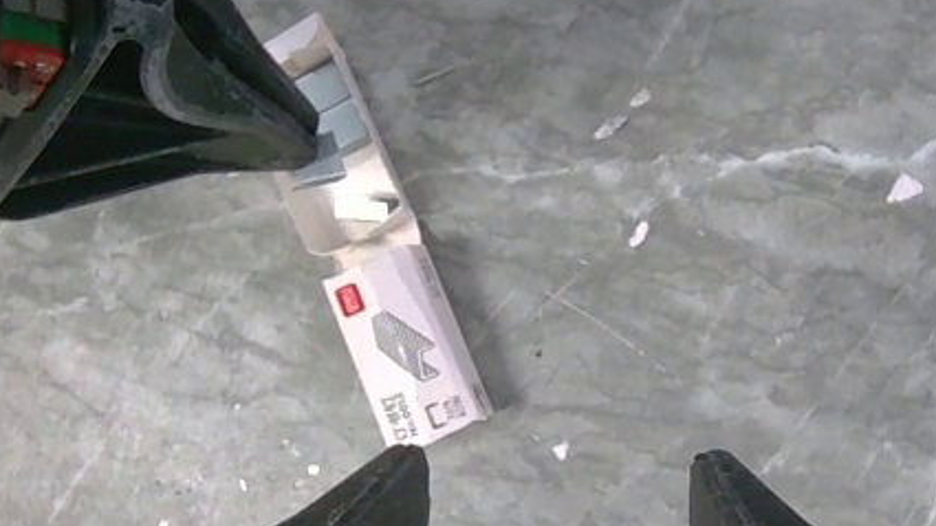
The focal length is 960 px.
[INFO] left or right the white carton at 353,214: Left.
